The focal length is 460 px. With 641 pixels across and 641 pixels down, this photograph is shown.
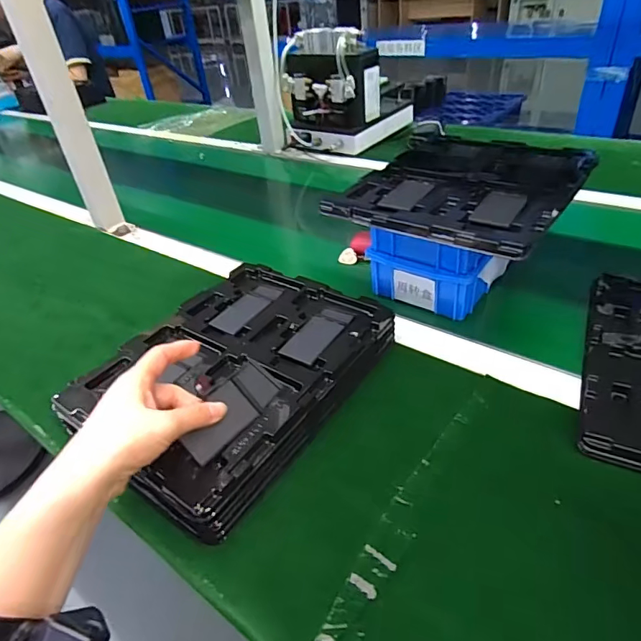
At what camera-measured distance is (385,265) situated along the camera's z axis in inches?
21.96

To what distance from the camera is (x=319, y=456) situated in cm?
39.9

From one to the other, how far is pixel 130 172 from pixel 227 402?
1230mm

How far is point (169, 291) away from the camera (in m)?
0.65

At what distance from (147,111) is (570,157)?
1821 millimetres

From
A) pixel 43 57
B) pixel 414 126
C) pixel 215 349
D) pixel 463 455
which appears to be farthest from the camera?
pixel 414 126

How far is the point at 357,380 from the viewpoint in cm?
45.6

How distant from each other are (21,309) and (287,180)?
0.69m

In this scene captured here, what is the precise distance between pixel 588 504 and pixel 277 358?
0.917ft

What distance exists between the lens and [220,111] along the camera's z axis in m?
1.54

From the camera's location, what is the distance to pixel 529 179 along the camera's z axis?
508 mm

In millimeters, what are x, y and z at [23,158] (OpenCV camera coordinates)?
(-1320, -720, 2054)

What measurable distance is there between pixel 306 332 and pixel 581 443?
261 mm

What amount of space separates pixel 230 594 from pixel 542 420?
0.29 meters

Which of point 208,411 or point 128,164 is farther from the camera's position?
point 128,164

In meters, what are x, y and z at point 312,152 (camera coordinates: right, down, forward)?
(-0.017, -0.388, 1.070)

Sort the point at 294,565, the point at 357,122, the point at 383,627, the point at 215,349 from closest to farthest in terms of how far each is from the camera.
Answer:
the point at 383,627, the point at 294,565, the point at 215,349, the point at 357,122

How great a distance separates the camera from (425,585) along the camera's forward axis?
30.9cm

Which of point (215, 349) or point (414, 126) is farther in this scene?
point (414, 126)

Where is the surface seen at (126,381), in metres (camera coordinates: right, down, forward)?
(-0.142, 0.044, 0.339)

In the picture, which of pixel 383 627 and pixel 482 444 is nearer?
pixel 383 627

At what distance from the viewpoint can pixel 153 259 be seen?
2.368ft

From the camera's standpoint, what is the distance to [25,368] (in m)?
0.53
